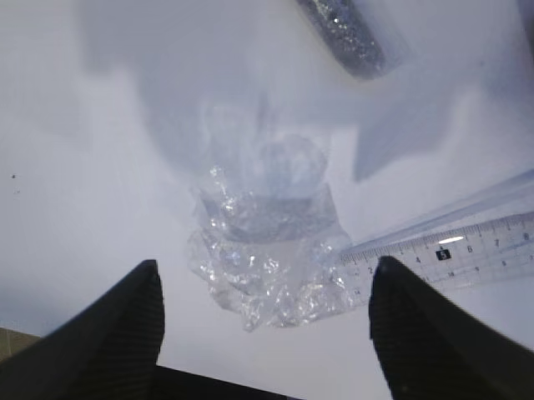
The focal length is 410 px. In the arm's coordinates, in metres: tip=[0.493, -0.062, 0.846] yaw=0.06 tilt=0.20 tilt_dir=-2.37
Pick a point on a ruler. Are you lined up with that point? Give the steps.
Ruler: at (492, 250)
Going straight down, the gripper lands at: (282, 175)
Error right in the image ≈ 0.086 m
Error up in the image ≈ -0.022 m
Image right, in the arm's axes = (cos(yaw), sin(yaw)) = (cos(0.06), sin(0.06)) = (0.998, 0.060)
Image up, in the arm's axes = (-sin(yaw), cos(yaw)) = (-0.060, 0.998)
Move = error right × image right + error up × image up = 0.086 × (0.998, 0.060) + (-0.022) × (-0.060, 0.998) = (0.087, -0.017) m
Target = tip + move = (0.493, -0.062) + (0.087, -0.017) = (0.580, -0.079) m
Distance to move = √(0.087² + (-0.017)²) = 0.089 m
Lined up (within 0.02 m)? 0.089 ≥ 0.02, so no
